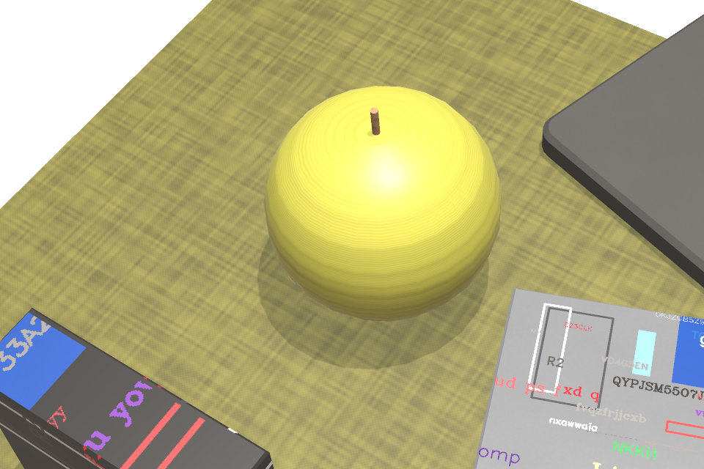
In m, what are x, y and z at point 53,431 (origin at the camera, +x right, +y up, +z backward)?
(-0.082, -0.054, -0.366)

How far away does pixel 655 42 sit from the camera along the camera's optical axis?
0.530 meters

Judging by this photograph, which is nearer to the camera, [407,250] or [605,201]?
[407,250]

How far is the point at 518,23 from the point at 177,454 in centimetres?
26.1

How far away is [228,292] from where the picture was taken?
0.475 meters

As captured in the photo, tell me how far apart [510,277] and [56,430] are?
176mm

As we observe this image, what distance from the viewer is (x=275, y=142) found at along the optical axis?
51.5 centimetres

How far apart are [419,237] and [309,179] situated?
3.9 cm

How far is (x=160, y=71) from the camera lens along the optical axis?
1.777 ft

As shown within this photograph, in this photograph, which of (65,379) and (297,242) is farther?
(297,242)

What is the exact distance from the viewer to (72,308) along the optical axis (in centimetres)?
47.6

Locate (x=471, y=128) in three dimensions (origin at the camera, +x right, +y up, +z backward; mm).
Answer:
(39, 34, -436)

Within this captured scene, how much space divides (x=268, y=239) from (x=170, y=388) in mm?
68

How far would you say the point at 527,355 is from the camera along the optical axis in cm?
36.8

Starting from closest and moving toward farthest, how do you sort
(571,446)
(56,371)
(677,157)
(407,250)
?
(571,446)
(56,371)
(407,250)
(677,157)

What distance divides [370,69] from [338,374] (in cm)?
14.0

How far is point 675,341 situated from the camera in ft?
1.206

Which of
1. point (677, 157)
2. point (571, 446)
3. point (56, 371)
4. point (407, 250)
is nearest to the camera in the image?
point (571, 446)

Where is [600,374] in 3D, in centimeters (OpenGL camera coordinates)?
(6.7, -3.8, -36.3)

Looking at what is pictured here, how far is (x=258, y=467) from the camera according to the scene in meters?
0.354

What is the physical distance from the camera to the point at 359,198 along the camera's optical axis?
410 mm

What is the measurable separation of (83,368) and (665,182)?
8.58 inches

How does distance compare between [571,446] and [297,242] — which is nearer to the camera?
[571,446]
